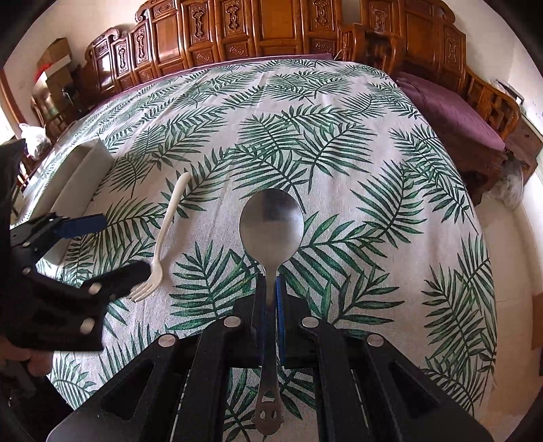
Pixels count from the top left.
Prompt: So is the spot at (422, 216) further from the camera than 300 millimetres, would you say?
Response: No.

Prompt: So is the spot at (210, 251) further from the camera than 270 millimetres, would you say?
Response: No.

Prompt: So is the spot at (283, 76) further from the camera than 790 millimetres, would you say?
Response: No.

Prompt: So is the spot at (202, 372) further from the camera than 90 millimetres, would you say?
Response: No.

Prompt: So is the spot at (166, 113) further from the camera than 630 millimetres, would you say?
Response: No.

Prompt: So is the spot at (329, 86) further from the camera than 200 millimetres, would you say?
Response: Yes.

Prompt: depth of the spot at (239, 69)
A rough figure will do.
Response: 427 millimetres from the camera.

